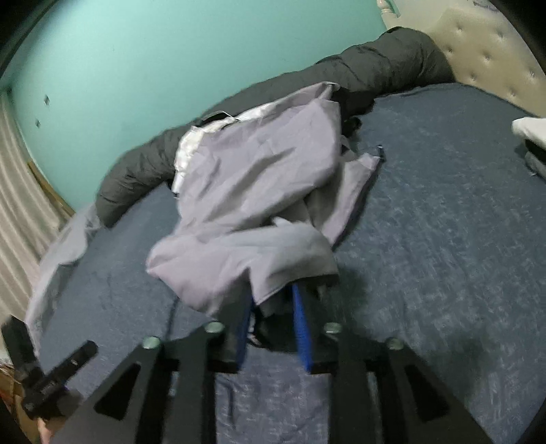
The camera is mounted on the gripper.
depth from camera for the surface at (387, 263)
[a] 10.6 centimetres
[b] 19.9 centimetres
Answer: b
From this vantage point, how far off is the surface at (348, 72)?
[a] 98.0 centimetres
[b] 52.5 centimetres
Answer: b
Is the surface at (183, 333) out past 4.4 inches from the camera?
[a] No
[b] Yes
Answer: b
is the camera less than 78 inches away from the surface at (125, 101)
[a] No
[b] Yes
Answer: b
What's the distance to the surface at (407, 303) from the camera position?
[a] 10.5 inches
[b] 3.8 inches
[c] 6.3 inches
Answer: c
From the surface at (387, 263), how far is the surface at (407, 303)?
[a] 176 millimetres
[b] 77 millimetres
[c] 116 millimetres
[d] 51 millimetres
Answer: d
